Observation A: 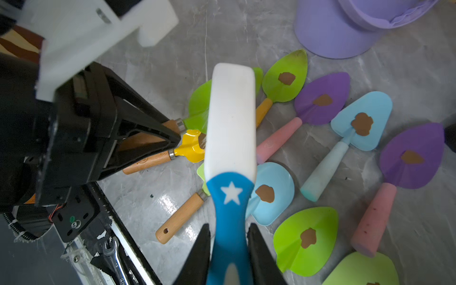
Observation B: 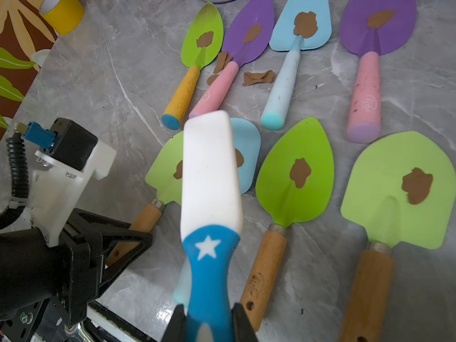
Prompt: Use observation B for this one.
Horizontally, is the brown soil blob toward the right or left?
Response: right

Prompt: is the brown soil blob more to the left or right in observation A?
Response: right

